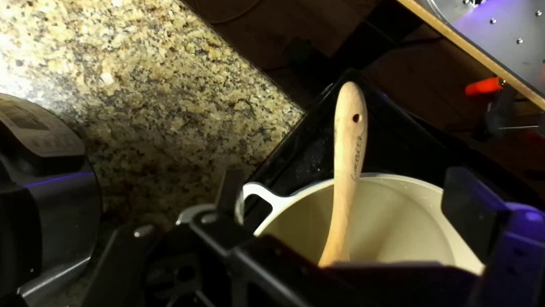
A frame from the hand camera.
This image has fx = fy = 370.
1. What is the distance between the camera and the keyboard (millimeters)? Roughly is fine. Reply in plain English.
I can't tell, because I don't see any keyboard.
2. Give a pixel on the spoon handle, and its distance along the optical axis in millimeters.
(347, 157), 262 mm
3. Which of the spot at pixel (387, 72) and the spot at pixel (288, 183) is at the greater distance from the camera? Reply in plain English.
The farther one is the spot at pixel (387, 72).
